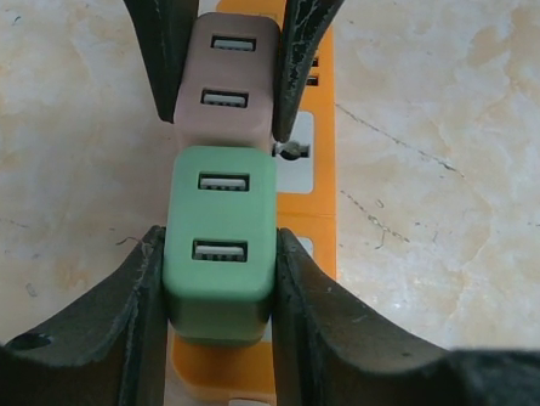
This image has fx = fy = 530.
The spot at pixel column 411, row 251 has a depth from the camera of 21 cm.
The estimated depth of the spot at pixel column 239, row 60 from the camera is 14 cm.
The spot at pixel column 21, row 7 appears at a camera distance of 25 cm.
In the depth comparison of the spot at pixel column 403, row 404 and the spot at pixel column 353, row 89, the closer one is the spot at pixel column 403, row 404.
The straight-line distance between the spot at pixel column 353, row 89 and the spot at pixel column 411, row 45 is 4 cm.
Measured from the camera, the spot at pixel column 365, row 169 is 22 cm away.
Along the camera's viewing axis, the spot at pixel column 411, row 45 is 25 cm out.
